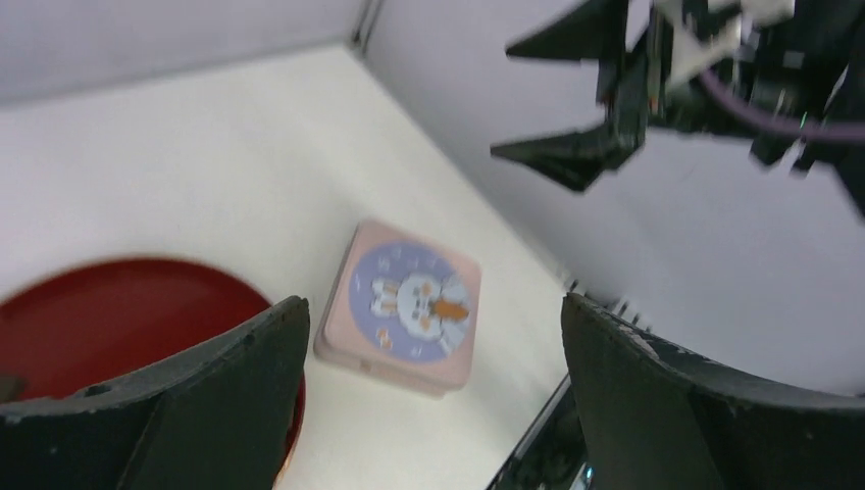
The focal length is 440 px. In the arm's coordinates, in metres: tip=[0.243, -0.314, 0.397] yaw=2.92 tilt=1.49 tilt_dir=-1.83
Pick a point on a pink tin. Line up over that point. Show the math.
Pink tin: pixel (401, 315)
Spot straight below the gripper: (278, 465)
Error right in the picture ≈ 0.105 m
Error up in the picture ≈ 0.162 m
Picture right, in the arm's axes = (cos(yaw), sin(yaw)) = (cos(2.92), sin(2.92)) = (-0.976, 0.220)
Picture up, in the arm's axes = (-sin(yaw), cos(yaw)) = (-0.220, -0.976)
Move = error right × picture right + error up × picture up = 0.105 × (-0.976, 0.220) + 0.162 × (-0.220, -0.976) = (-0.138, -0.135) m
Target = tip + move = (0.243, -0.314) + (-0.138, -0.135) = (0.105, -0.449) m
Length of the move = √((-0.138)² + (-0.135)²) = 0.193 m
Lined up before moving (within 0.02 m)? 0.193 ≥ 0.02, so no
